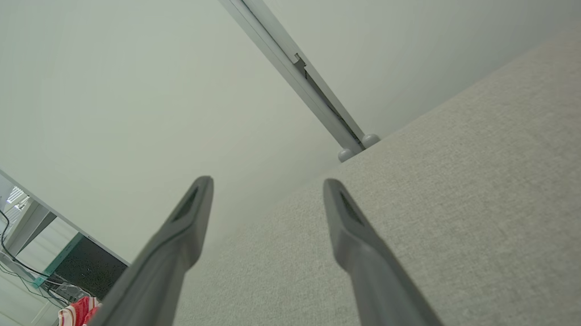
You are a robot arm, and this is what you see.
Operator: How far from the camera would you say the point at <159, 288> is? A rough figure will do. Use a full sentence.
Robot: The range from the camera to the point at <159, 288> is 6 cm.
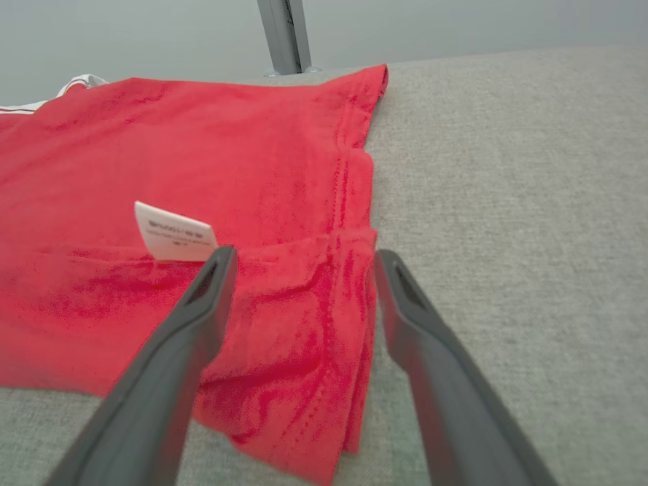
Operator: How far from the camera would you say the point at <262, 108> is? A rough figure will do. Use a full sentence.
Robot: The range from the camera to the point at <262, 108> is 23 cm.
